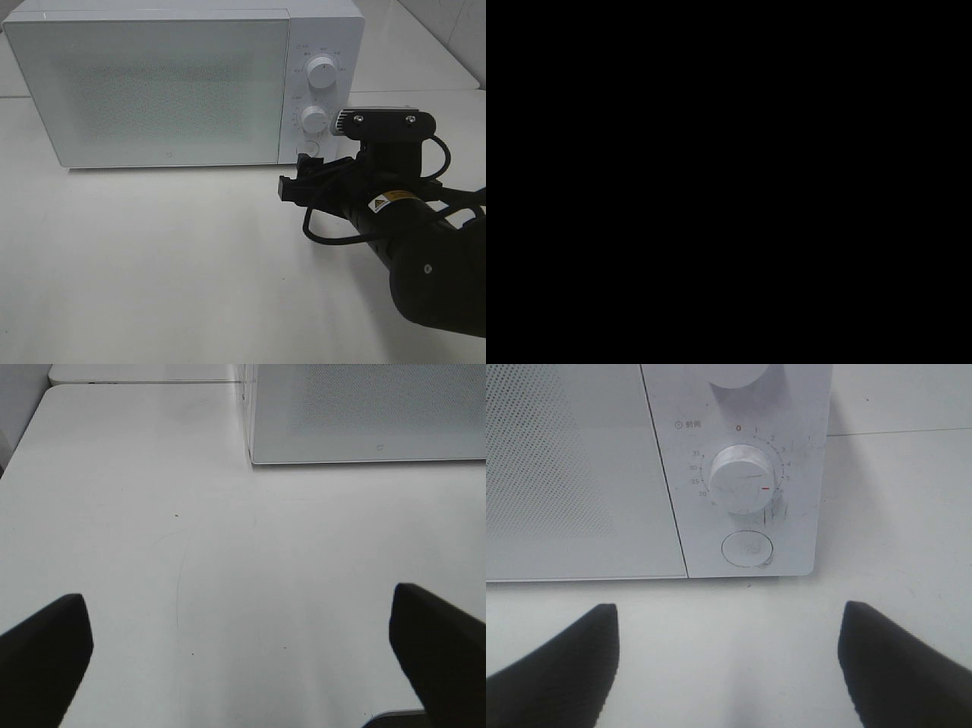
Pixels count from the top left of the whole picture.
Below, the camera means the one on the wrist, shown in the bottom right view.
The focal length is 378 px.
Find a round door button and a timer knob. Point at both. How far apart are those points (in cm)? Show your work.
Round door button: pixel (748, 548), depth ~ 26.0 cm
Timer knob: pixel (740, 478), depth ~ 20.5 cm
Offset in the image plane ~ 4.1 cm
Depth offset = 26.0 - 20.5 = 5.5 cm
Distance = sqrt(offset in the image plane**2 + depth offset**2) = sqrt(4.1**2 + 5.5**2) = 6.9 cm
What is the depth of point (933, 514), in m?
0.35
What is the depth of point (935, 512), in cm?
35.0
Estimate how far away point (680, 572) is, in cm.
28.1
